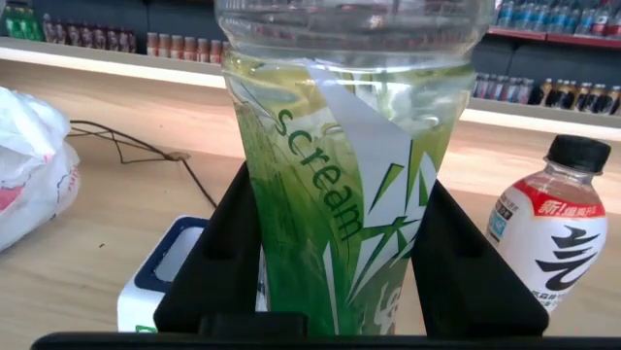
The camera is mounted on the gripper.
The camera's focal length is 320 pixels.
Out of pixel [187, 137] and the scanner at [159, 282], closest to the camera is the scanner at [159, 282].
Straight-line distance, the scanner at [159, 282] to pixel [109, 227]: 21 centimeters.
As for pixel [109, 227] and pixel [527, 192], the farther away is pixel [109, 227].
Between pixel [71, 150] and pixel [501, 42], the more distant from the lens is pixel [501, 42].
